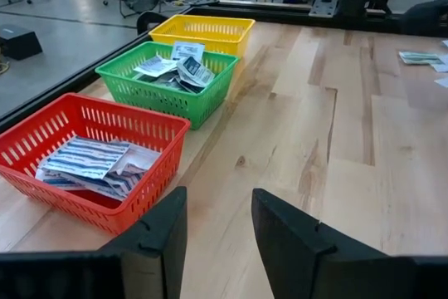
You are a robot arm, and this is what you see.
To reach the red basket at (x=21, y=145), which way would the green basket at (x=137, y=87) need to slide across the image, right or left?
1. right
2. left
2.
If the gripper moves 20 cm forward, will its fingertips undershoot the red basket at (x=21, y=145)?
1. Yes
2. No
2.
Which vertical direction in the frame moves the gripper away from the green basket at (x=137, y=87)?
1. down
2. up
1.
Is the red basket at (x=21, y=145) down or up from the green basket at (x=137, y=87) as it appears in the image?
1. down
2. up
1.
